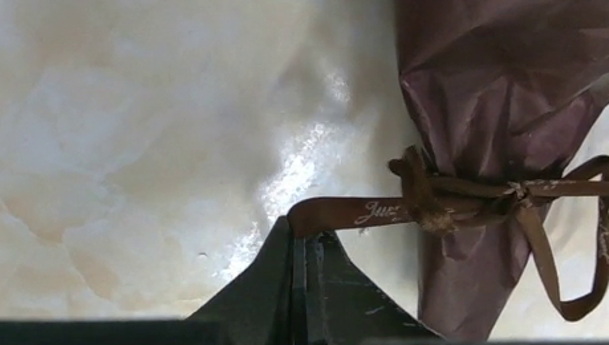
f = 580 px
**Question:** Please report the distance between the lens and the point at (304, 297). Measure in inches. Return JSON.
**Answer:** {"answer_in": 3.6}

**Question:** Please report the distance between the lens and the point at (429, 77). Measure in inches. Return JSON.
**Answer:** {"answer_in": 5.4}

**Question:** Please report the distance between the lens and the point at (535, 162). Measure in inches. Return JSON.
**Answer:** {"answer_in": 6.1}

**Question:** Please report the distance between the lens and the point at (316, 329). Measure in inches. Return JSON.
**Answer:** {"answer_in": 3.1}

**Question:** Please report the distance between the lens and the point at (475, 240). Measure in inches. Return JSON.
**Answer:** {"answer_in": 6.5}

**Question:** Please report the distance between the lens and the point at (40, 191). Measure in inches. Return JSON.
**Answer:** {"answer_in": 5.9}

